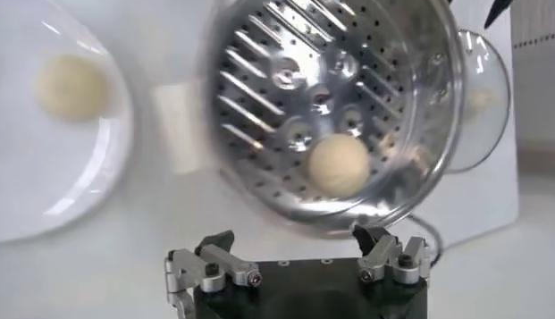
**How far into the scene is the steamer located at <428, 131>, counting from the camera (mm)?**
About 375 millimeters.

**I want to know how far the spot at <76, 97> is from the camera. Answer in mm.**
About 397 millimeters.

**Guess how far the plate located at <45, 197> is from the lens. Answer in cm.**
About 40 centimeters.

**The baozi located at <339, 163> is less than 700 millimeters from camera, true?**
Yes.

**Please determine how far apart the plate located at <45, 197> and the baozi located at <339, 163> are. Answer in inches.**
About 16 inches.

